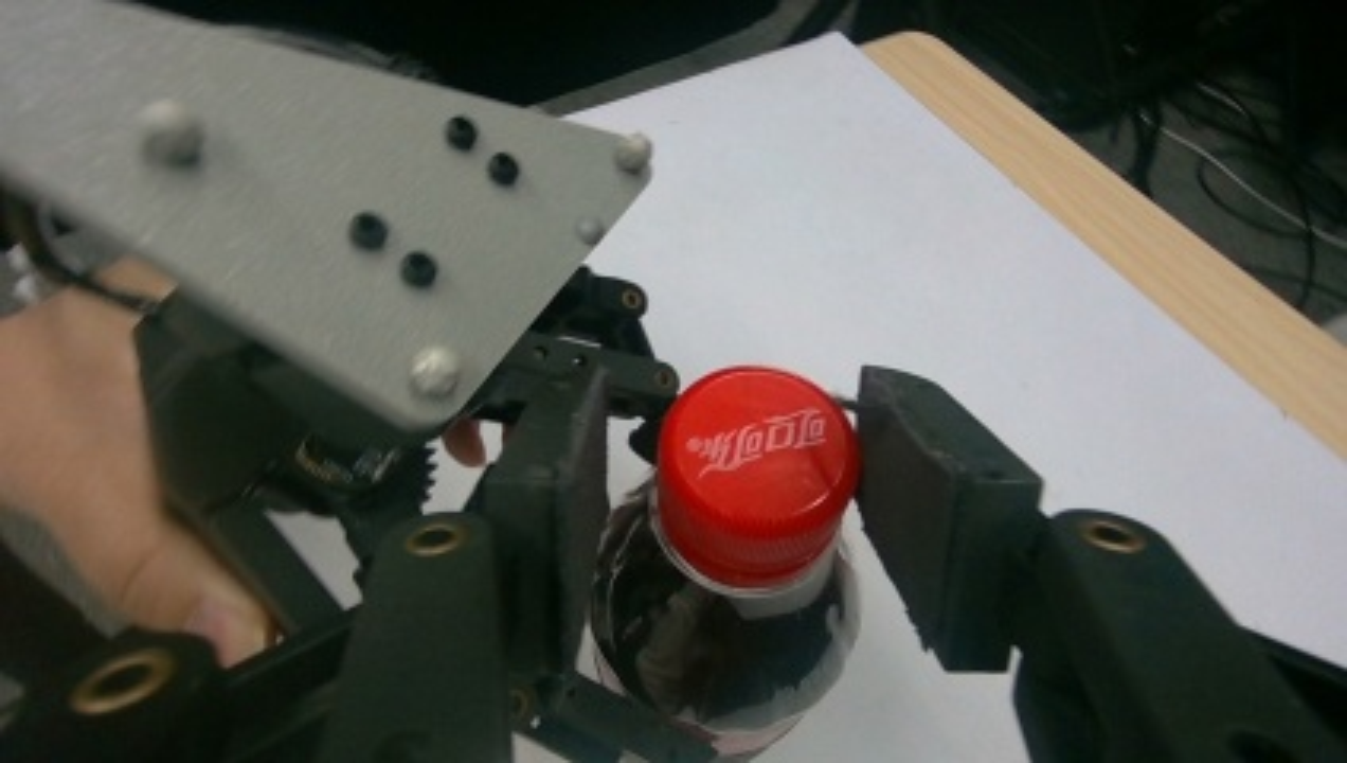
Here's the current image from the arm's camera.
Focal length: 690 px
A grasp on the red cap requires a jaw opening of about 1 in.
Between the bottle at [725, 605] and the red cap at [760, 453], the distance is 1 in.
